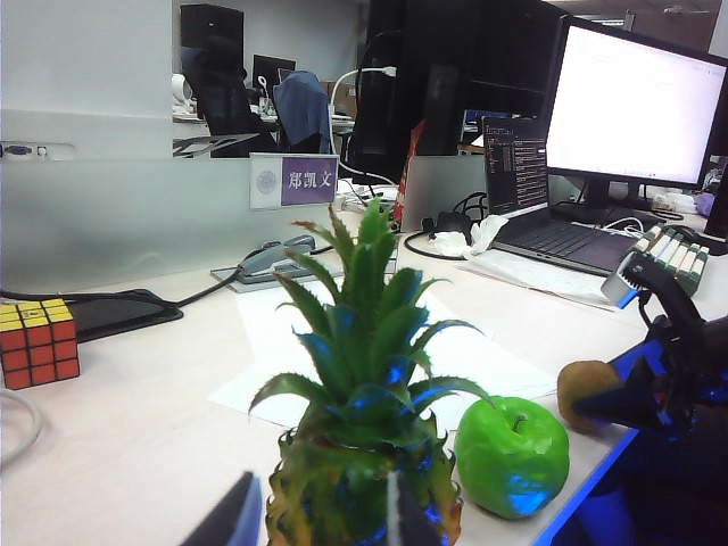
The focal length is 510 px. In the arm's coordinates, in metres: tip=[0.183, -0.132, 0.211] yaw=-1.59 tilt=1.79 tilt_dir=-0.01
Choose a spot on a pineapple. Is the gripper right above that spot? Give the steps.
Pineapple: pixel (364, 454)
Going straight down, the gripper lands: below the picture
Error right in the picture ≈ 0.007 m
Error up in the picture ≈ 0.114 m
Picture right, in the arm's axes = (cos(yaw), sin(yaw)) = (cos(-1.59), sin(-1.59)) = (-0.019, -1.000)
Picture up, in the arm's axes = (-sin(yaw), cos(yaw)) = (1.000, -0.019)
Move = error right * picture right + error up * picture up = 0.007 * (-0.019, -1.000) + 0.114 * (1.000, -0.019) = (0.114, -0.009) m
New position = tip + move = (0.183, -0.132) + (0.114, -0.009) = (0.297, -0.141) m
Length of the move = sqrt(0.114^2 + (-0.009)^2) = 0.114 m
Lined up (within 0.02 m)? 0.114 >= 0.02, so no
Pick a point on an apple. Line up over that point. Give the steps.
Apple: pixel (512, 454)
Going straight down, the gripper lands: below the picture
Error right in the picture ≈ 0.101 m
Error up in the picture ≈ 0.208 m
Picture right, in the arm's axes = (cos(yaw), sin(yaw)) = (cos(-1.59), sin(-1.59)) = (-0.019, -1.000)
Picture up, in the arm's axes = (-sin(yaw), cos(yaw)) = (1.000, -0.019)
Move = error right * picture right + error up * picture up = 0.101 * (-0.019, -1.000) + 0.208 * (1.000, -0.019) = (0.206, -0.105) m
New position = tip + move = (0.183, -0.132) + (0.206, -0.105) = (0.389, -0.237) m
Length of the move = sqrt(0.206^2 + (-0.105)^2) = 0.231 m
Lined up already (within 0.02 m)? 0.231 >= 0.02, so no
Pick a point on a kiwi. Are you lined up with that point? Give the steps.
Kiwi: pixel (586, 391)
Going straight down, the gripper lands: below the picture
Error right in the picture ≈ 0.195 m
Error up in the picture ≈ 0.323 m
Picture right, in the arm's axes = (cos(yaw), sin(yaw)) = (cos(-1.59), sin(-1.59)) = (-0.019, -1.000)
Picture up, in the arm's axes = (-sin(yaw), cos(yaw)) = (1.000, -0.019)
Move = error right * picture right + error up * picture up = 0.195 * (-0.019, -1.000) + 0.323 * (1.000, -0.019) = (0.319, -0.201) m
New position = tip + move = (0.183, -0.132) + (0.319, -0.201) = (0.502, -0.333) m
Length of the move = sqrt(0.319^2 + (-0.201)^2) = 0.377 m
Lined up (within 0.02 m)? 0.377 >= 0.02, so no
